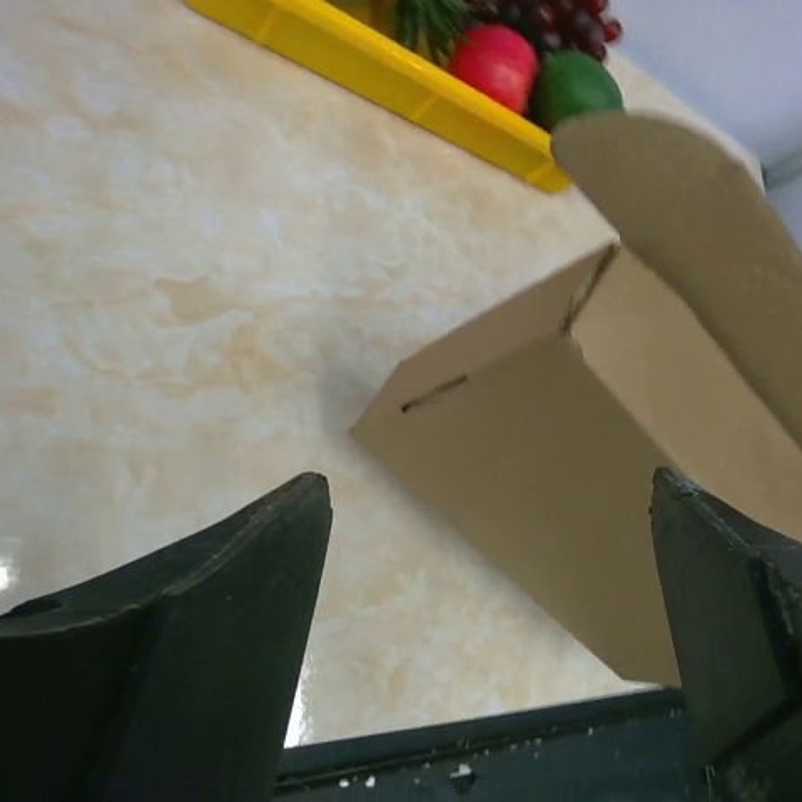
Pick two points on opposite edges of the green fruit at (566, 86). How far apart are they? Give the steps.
Actual size ≈ 6.3 cm
Edges: (531, 97), (608, 74)
Size in the image = √((608 − 531)² + (97 − 74)²) = 80 px
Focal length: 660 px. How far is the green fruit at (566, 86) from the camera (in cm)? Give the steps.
Distance from the camera = focal length × actual size ÷ size in the image = 660 × 6.3 ÷ 80 = 52.0 cm
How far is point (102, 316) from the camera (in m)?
0.34
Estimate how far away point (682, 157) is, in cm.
25.0
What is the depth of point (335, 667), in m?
0.38
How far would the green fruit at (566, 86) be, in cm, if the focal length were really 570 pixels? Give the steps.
Distance from the camera = focal length × actual size ÷ size in the image = 570 × 6.3 ÷ 80 = 44.9 cm
